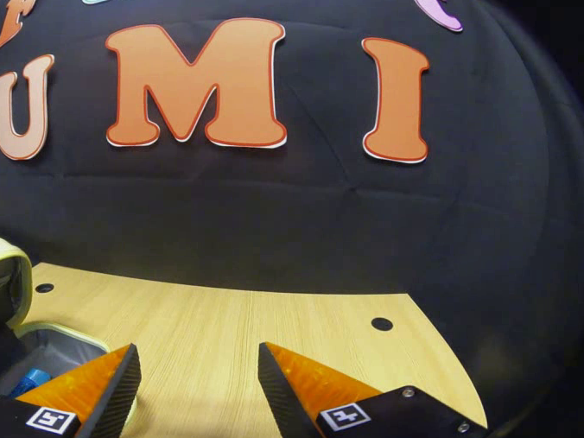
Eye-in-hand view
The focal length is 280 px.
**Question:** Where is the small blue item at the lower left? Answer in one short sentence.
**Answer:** It is inside the open container with a dark grey lining.

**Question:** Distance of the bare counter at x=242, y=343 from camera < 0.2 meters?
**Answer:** No.

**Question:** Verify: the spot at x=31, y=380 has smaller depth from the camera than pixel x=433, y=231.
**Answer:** Yes.

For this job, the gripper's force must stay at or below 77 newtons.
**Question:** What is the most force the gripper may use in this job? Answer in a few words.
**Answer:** 77 newtons

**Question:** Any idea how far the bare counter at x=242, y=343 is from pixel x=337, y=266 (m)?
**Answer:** 0.293 meters.

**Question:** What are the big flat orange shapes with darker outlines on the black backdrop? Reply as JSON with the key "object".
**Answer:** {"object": "letters"}

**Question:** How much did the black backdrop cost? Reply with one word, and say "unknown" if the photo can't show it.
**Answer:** unknown

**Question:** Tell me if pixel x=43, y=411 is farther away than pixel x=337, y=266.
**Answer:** No.

